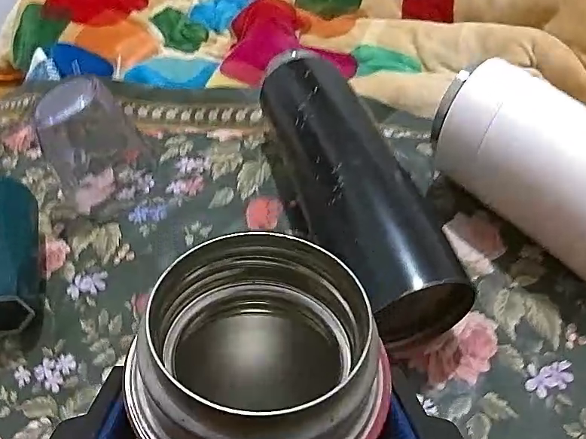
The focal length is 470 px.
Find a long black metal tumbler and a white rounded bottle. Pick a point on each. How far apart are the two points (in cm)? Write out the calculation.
Long black metal tumbler: pixel (367, 214), depth ≈ 20.1 cm
White rounded bottle: pixel (585, 190), depth ≈ 17.9 cm
Difference in the image plane ≈ 11.0 cm
Depth difference = 20.1 − 17.9 = 2.2 cm
Straight-line distance = √(difference in the image plane² + depth difference²) = √(11.0² + 2.2²) = 11.2 cm
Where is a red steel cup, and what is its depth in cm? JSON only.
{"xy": [258, 373], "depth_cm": 11.5}
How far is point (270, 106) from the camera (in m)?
0.283
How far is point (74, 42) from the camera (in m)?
0.577
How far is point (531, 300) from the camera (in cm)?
22.0
